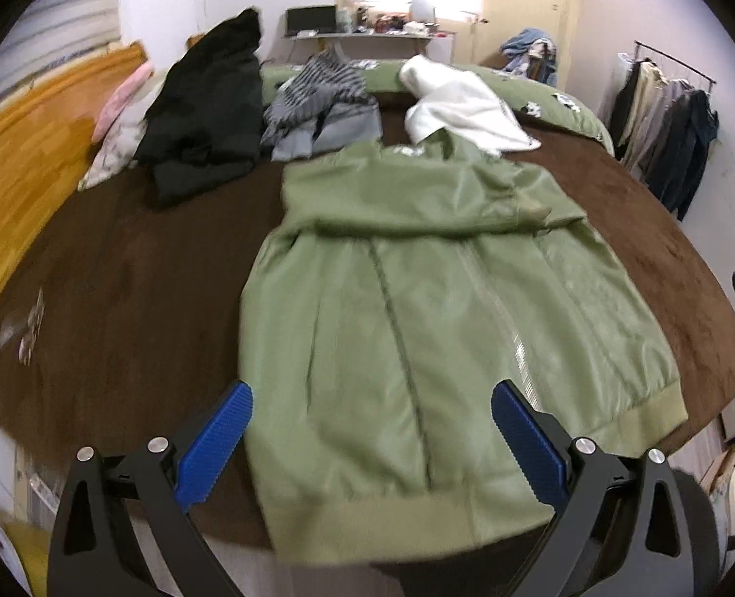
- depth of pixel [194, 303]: 0.317 meters
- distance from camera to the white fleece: 0.683 meters
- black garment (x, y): [206, 110]
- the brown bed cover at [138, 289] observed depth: 0.331 meters
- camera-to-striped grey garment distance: 0.556 meters
